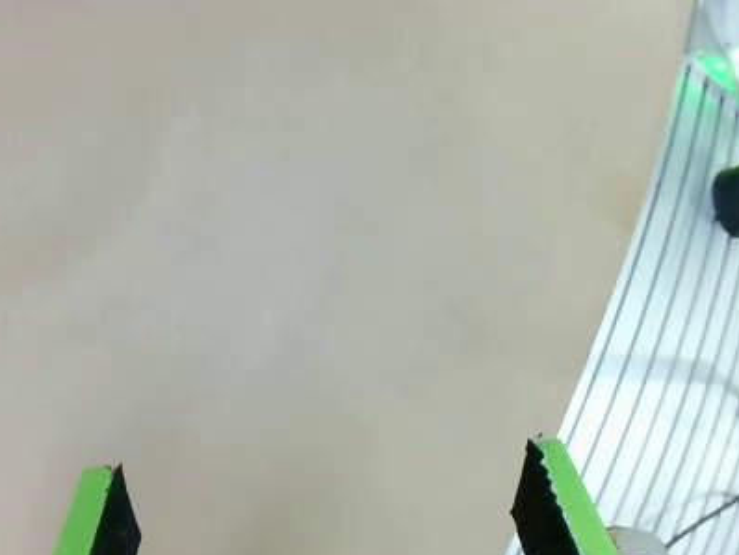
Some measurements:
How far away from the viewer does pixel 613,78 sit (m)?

0.495 m

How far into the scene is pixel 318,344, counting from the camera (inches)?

15.5 in

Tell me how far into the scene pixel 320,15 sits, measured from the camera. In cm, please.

42.4 cm

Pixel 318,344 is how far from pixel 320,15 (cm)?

21.5 cm

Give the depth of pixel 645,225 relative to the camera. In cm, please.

66.0 cm

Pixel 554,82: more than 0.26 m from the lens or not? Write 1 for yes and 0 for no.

1

